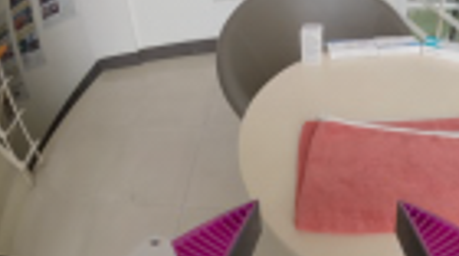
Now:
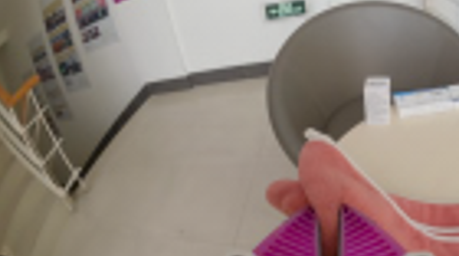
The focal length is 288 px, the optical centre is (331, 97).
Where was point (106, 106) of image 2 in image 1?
[60, 83]
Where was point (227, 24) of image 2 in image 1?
[179, 1]
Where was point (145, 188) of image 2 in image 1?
[98, 158]
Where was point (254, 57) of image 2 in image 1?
[201, 34]
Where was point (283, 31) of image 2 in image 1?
[231, 5]
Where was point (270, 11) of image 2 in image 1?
out of view
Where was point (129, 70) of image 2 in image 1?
[84, 46]
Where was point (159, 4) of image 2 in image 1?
out of view
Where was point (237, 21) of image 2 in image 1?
out of view
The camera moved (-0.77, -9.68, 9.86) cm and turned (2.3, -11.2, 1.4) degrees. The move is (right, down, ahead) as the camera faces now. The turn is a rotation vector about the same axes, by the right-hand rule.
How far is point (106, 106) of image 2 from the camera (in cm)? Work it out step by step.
Same point in image 1: (60, 83)
Lens distortion: too large to triangulate
Depth ≈ 267.6 cm
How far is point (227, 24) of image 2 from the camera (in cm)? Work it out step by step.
Same point in image 1: (179, 1)
Lens distortion: too large to triangulate
Depth ≈ 234.5 cm
